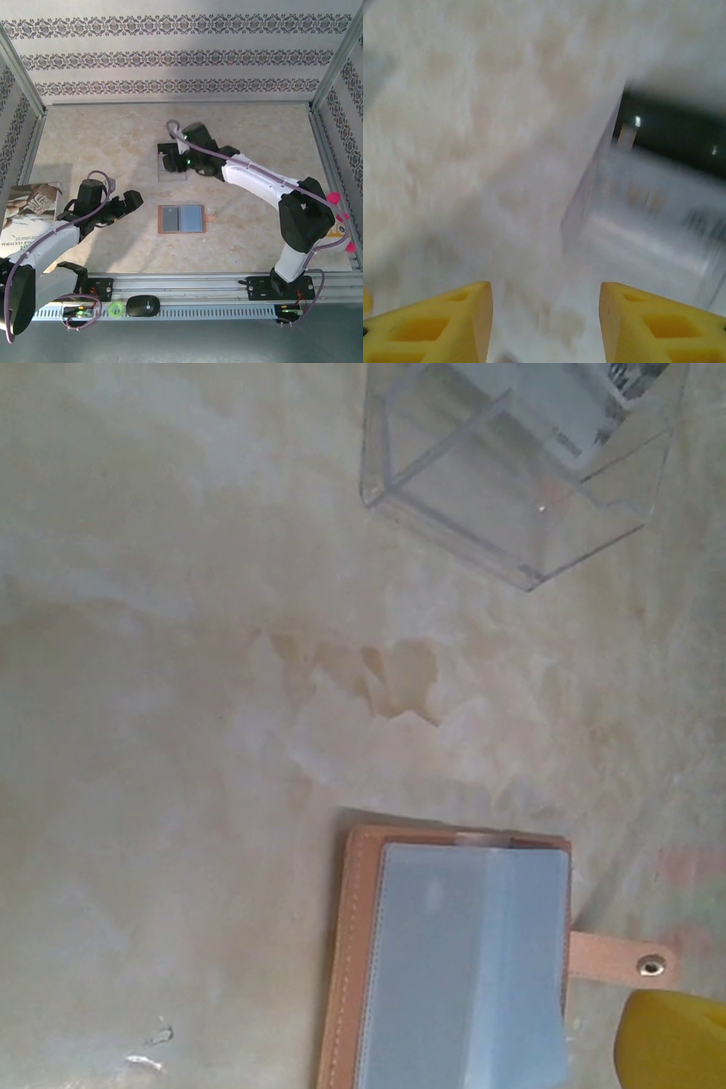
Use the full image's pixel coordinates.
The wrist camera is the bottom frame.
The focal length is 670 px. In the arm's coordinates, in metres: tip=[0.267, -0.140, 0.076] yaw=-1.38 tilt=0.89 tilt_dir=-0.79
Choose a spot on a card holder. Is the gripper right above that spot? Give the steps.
Card holder: at (451, 1001)
Spot straight below the gripper: (64, 939)
Offset right in the image ≈ 0.131 m
Offset up in the image ≈ -0.042 m
Image right, in the arm's axes = (cos(yaw), sin(yaw)) = (cos(-1.38), sin(-1.38)) = (0.190, -0.982)
Image up, in the arm's axes = (-sin(yaw), cos(yaw)) = (0.982, 0.190)
Move = offset right * image right + offset up * image up = 0.131 * (0.190, -0.982) + (-0.042) * (0.982, 0.190) = (-0.016, -0.137) m
Target = tip + move = (0.267, -0.140) + (-0.016, -0.137) = (0.251, -0.277) m
Length of the move = sqrt((-0.016)^2 + (-0.137)^2) = 0.138 m
Lined up (within 0.02 m)? 0.138 >= 0.02, so no
